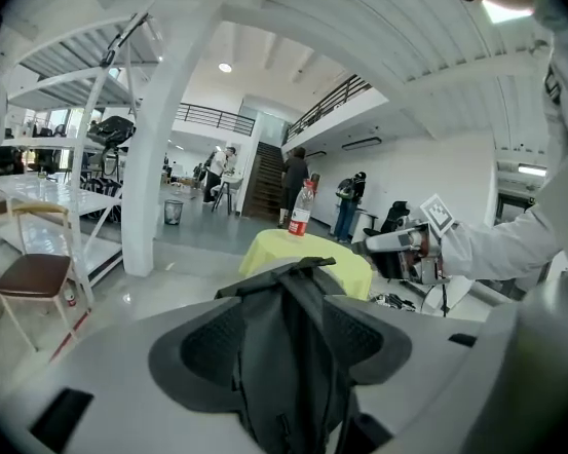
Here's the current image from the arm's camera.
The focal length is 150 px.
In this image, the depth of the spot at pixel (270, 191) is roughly 3.97 m.
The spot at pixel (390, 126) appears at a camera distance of 2.33 m.
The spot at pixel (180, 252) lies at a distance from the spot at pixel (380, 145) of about 4.16 m.
